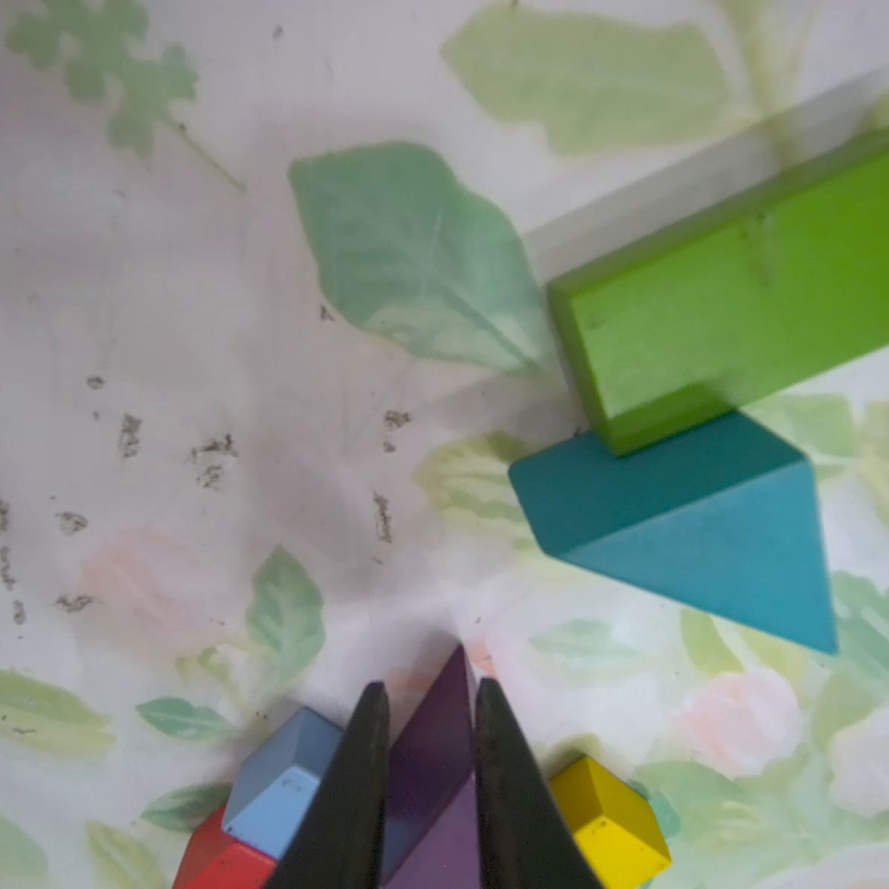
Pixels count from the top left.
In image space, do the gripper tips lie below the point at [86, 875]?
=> No.
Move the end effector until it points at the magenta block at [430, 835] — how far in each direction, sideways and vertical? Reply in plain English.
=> Lining the jaws up with the magenta block at [430, 835] requires a translation of 0.1 centimeters left and 1.1 centimeters down.
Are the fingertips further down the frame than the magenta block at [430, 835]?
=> No.
